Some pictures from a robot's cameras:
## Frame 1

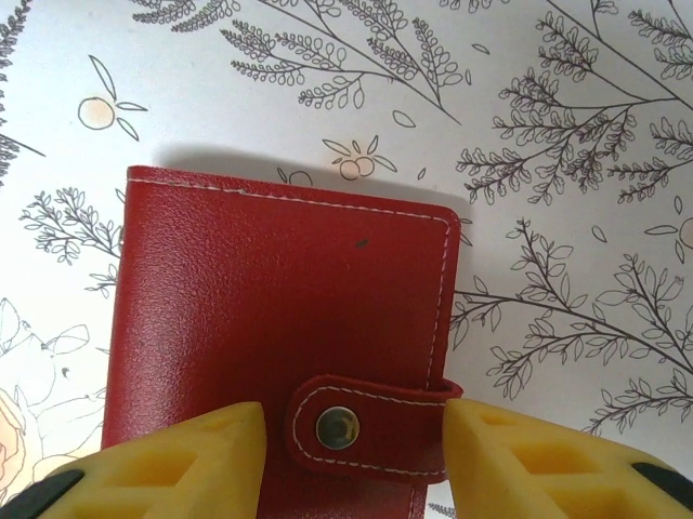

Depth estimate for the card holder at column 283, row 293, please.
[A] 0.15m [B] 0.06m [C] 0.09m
[C]
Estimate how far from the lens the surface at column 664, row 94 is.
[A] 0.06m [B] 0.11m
[B]
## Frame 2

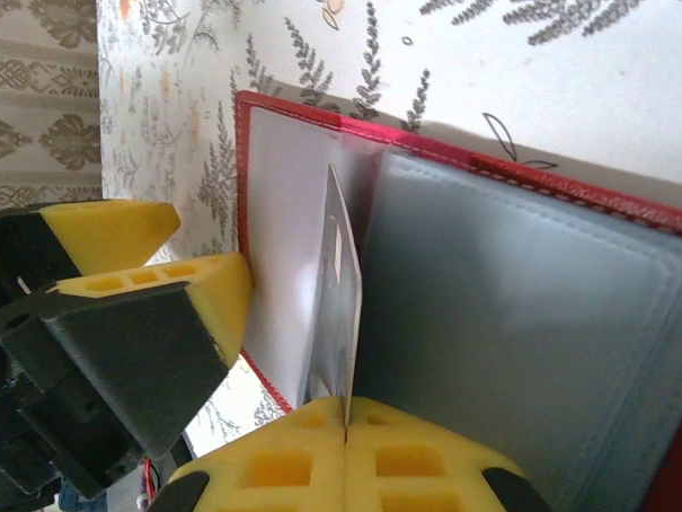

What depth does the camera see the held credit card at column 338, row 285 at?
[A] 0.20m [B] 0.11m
[B]
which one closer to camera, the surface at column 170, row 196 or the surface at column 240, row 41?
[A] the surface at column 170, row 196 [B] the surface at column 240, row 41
[B]
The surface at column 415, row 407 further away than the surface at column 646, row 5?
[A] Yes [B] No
[A]
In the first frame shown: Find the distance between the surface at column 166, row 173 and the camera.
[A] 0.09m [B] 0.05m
[A]
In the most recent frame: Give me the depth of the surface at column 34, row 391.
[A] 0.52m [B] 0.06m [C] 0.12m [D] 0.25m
[C]
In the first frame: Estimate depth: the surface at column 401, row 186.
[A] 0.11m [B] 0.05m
[A]
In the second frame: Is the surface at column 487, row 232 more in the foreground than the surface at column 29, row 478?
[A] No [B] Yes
[B]
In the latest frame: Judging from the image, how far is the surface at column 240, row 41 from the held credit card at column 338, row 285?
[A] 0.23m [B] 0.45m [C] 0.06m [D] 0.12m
[D]
